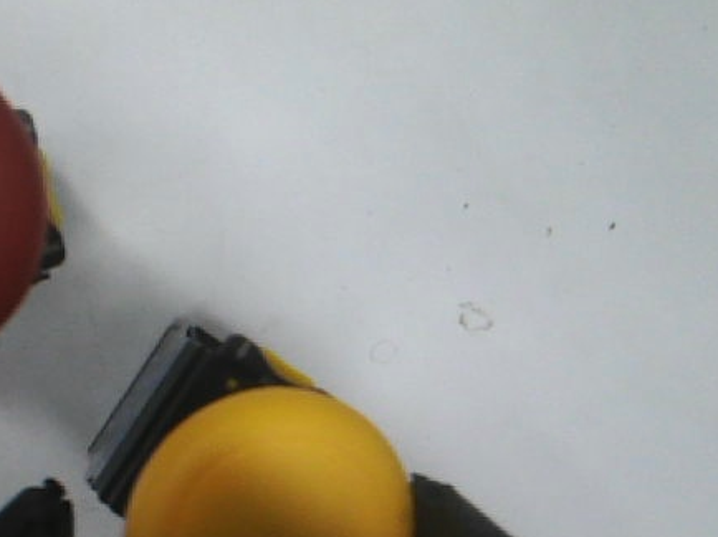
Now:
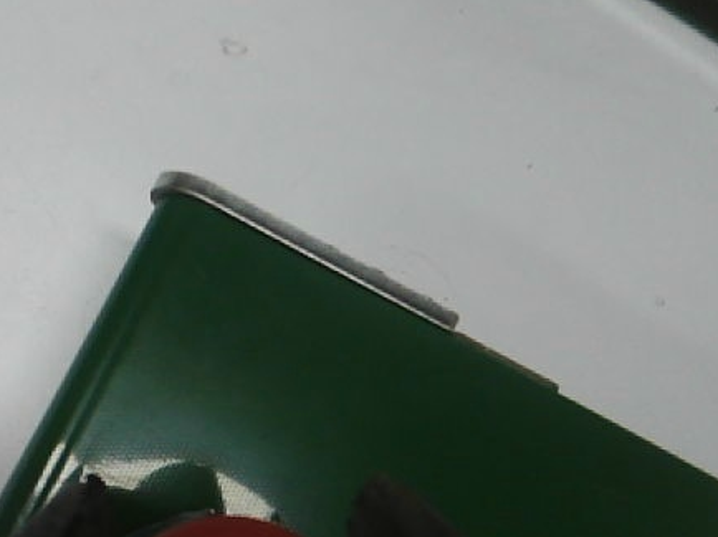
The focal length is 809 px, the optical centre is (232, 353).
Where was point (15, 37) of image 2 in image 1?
[174, 251]
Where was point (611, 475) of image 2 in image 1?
out of view
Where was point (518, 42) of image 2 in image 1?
out of view
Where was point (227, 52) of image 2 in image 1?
[463, 329]
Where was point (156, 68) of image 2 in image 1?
[357, 336]
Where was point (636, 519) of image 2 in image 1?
out of view
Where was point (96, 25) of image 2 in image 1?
[295, 254]
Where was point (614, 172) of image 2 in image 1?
out of view
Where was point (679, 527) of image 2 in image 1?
out of view
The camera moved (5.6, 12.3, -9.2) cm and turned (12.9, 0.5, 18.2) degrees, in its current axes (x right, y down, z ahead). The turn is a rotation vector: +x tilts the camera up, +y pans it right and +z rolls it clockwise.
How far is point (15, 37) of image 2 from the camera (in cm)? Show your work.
In image 1: (174, 251)
Lens distortion: small
Corrected for the turn = (174, 251) rotated by (-12.9, -0.5, -18.2) degrees = (167, 455)
Disparity in y = 455 − 37 = 418 px
Pixels from centre = 455 − 353 = 102 px
Depth = (focal length × move down − pixels from centre × move ahead) / disparity = (809 × 12.3 − 102 × (-9.2)) / 418 = (9950.7 − (-938.4)) / 418 = 10889.1 / 418 = 26.1 cm
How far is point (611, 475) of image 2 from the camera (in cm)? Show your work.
In image 1: out of view, so can't triangulate
Depth ≈ 20.5 cm
